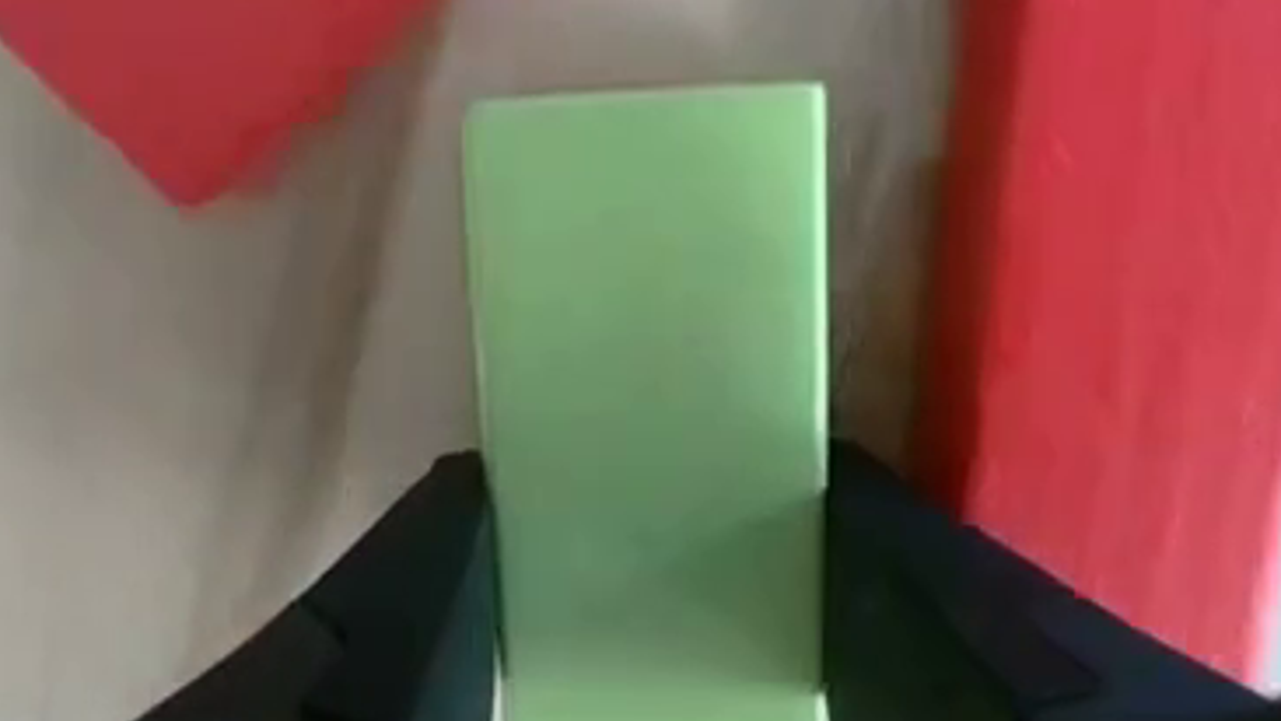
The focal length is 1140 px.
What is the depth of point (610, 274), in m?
0.087
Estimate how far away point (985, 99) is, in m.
0.094
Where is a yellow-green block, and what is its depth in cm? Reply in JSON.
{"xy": [642, 187], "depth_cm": 8.6}
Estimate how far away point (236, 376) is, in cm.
11.4
